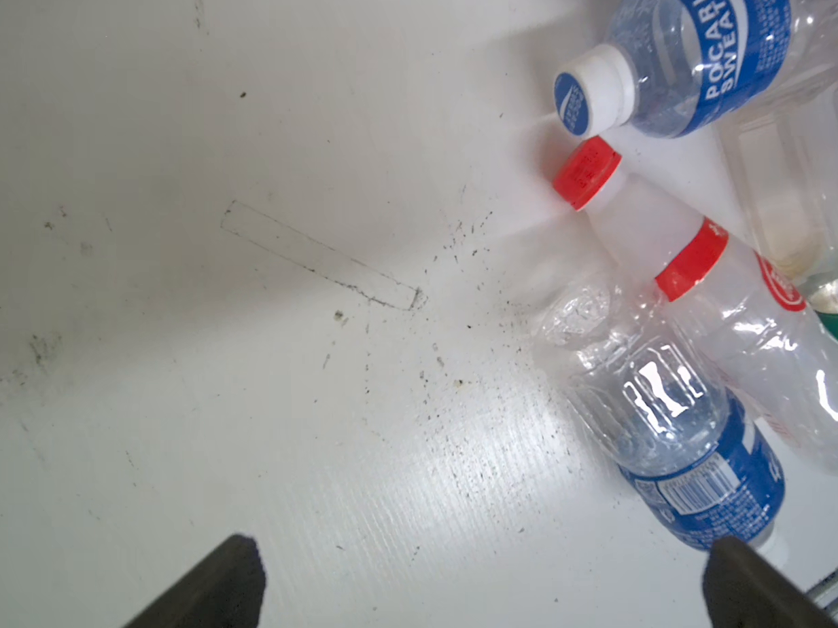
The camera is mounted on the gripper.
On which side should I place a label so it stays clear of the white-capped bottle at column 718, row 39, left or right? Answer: left
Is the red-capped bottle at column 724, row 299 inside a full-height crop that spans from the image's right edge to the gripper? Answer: yes
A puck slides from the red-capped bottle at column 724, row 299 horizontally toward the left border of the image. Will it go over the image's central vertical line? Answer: yes
